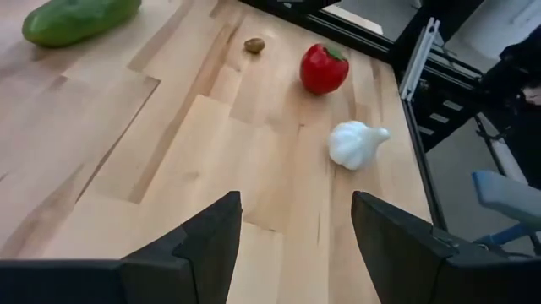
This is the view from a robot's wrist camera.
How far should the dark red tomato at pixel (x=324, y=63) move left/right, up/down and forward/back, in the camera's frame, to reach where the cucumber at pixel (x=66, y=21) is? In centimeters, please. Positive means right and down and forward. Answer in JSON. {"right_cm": -28.9, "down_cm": -2.0, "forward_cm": -7.8}
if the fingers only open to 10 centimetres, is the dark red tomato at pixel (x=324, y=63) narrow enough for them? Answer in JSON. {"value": true}
